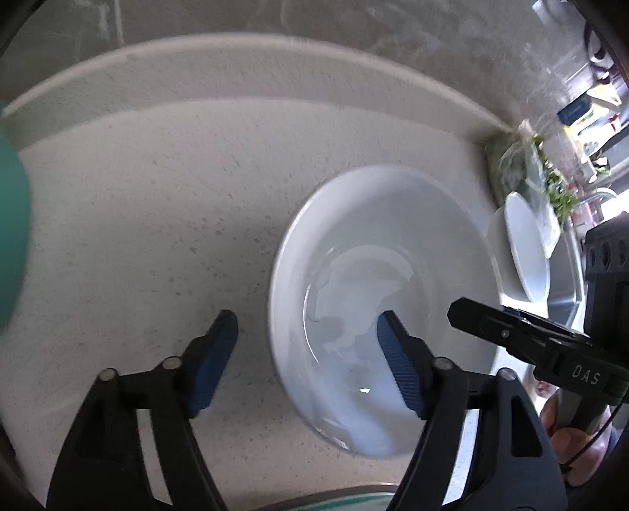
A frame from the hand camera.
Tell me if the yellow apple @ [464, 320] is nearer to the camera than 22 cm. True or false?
no yellow apple in view

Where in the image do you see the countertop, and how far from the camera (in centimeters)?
[157, 197], 15.3 cm

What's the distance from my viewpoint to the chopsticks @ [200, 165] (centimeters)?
chopsticks not found

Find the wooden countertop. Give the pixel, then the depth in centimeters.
can't see any wooden countertop

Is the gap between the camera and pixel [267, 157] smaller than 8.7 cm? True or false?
false

